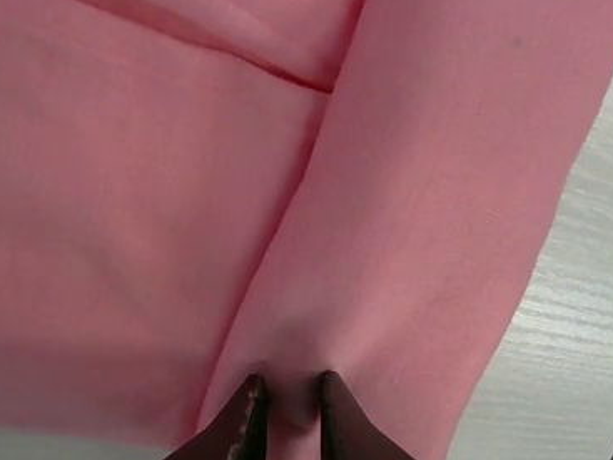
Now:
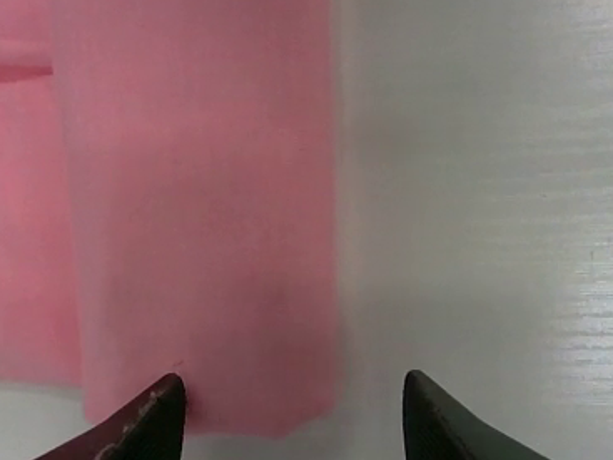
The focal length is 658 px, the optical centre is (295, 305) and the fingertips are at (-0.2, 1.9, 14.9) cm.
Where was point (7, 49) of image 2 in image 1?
[237, 23]
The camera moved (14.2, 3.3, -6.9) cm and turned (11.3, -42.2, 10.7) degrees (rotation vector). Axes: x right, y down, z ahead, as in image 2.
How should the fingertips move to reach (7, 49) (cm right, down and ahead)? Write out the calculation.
Same point in image 1: (237, 23)
Lens distortion: small
Without the rotation = (237, 23) rotated by (-11.3, 42.2, -10.7) degrees = (722, 97)
Parallax in x = 722 - 7 = 715 px
Pixels from centre = 722 - 295 = 427 px
Depth = (focal length * move right - pixels from centre * move ahead) / parallax = (658 * 14.2 - 427 * (-6.9)) / 715 = (9343.6 - (-2946.3)) / 715 = 12289.9 / 715 = 17.2 cm
Right of the camera = (x - centre x) * depth / focal length = (7 - 295) * 17.2 / 658 = -7.5 cm
Down from the camera = (y - centre y) * depth / focal length = (49 - 305) * 17.2 / 658 = -6.7 cm
Offset = (right, down, depth) - fingertips = (-7.5, -6.7, 17.2) - (-0.2, 1.9, 14.9) = (-7.3, -8.6, 2.3) cm
Would the fingertips close on that exact spot? no
